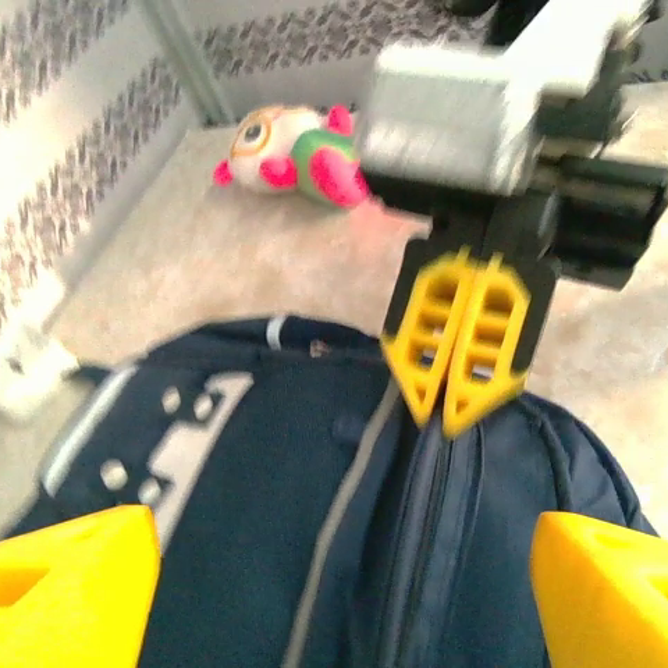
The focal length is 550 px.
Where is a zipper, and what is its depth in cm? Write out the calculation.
Position in the image: (440, 501)
Edge pixels: (396, 538), (465, 552)
Apparent size = sqrt((465 - 396)**2 + (552 - 538)**2) = 70 px
Real size ~ 2.4 cm
Distance from the camera = focal length * real size / apparent size = 550 * 2.4 / 70 = 18.9 cm
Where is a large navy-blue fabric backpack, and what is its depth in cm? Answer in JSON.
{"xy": [336, 535], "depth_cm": 20.3}
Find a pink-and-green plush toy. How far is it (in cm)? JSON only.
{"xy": [285, 149], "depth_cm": 58.1}
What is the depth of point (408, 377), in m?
0.197
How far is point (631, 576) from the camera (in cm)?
6.8
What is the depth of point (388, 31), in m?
0.685
